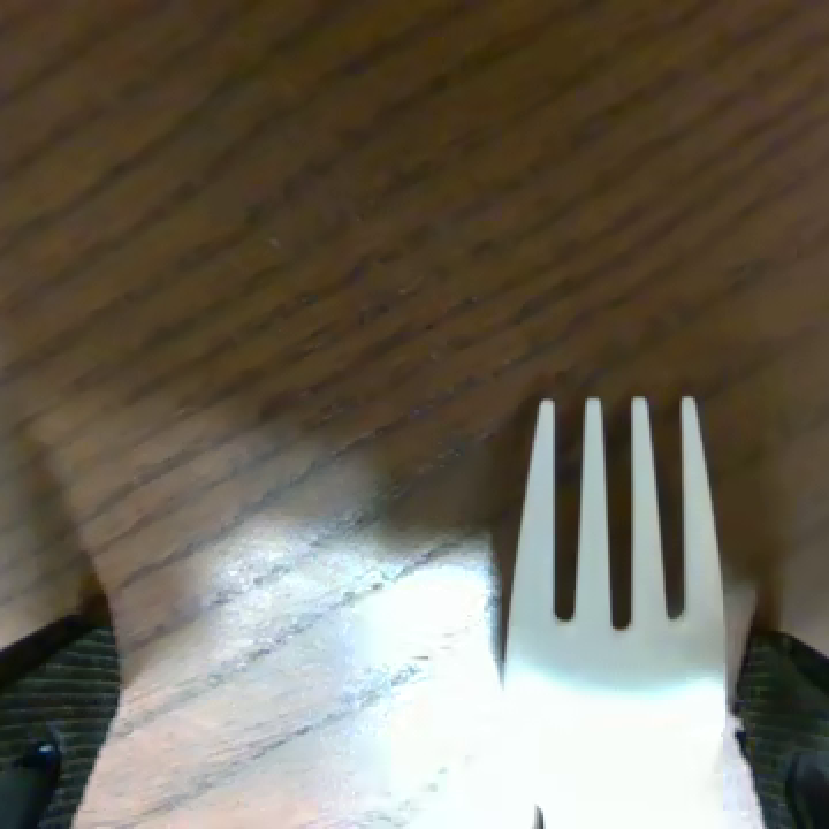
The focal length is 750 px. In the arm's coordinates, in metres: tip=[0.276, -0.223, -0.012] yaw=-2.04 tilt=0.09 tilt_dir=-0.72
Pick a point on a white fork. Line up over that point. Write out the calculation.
White fork: at (615, 691)
Spot straight below the gripper: (419, 676)
Gap right in the picture ≈ 0.024 m
Gap up in the picture ≈ 0.001 m
Picture right, in the arm's axes = (cos(yaw), sin(yaw)) = (cos(-2.04), sin(-2.04)) = (-0.452, -0.892)
Picture up, in the arm's axes = (-sin(yaw), cos(yaw)) = (0.892, -0.452)
Move = gap right * picture right + gap up * picture up = 0.024 * (-0.452, -0.892) + 0.001 * (0.892, -0.452) = (-0.010, -0.022) m
Goal = tip + move = (0.276, -0.223) + (-0.010, -0.022) = (0.266, -0.245) m
Length of the move = sqrt((-0.010)^2 + (-0.022)^2) = 0.024 m
Lined up to begin with (within 0.02 m)? 0.024 >= 0.02, so no
